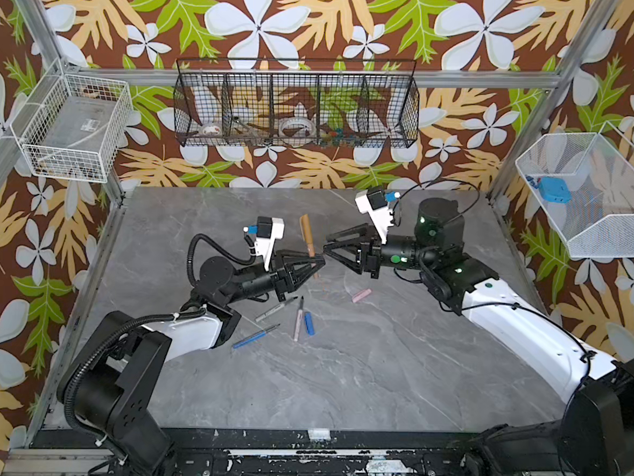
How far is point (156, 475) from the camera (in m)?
0.650
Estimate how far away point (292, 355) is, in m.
0.911
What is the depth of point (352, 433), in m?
0.821
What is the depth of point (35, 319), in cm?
87.1
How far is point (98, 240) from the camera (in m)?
1.172
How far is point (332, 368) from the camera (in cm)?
88.9
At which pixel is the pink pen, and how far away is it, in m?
(298, 331), 0.940 m
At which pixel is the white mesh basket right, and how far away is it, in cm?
(604, 217), 67.5 cm
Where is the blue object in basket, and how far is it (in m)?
(555, 190), 0.871 m
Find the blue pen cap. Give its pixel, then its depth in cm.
(308, 317), 96.3 cm
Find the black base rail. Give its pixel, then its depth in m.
(267, 462), 0.773 m
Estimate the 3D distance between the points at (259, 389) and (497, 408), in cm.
51.1
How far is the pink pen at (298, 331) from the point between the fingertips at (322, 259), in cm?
27.6
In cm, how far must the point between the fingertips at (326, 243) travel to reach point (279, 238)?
8.9
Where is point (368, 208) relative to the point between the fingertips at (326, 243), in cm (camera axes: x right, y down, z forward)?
6.3, -5.9, -6.8
